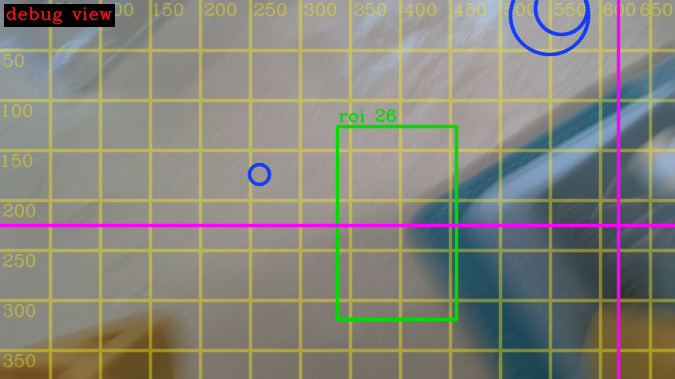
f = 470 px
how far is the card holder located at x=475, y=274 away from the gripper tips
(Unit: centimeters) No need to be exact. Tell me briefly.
Around 3 centimetres, I'd say.
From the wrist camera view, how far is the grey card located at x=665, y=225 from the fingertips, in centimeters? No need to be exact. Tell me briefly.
Around 6 centimetres to the grey card located at x=665, y=225.
